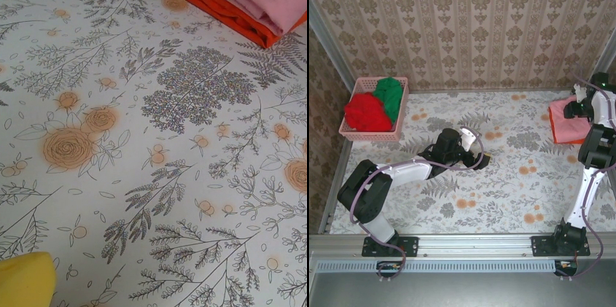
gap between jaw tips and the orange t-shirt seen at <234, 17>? 15.2 inches.
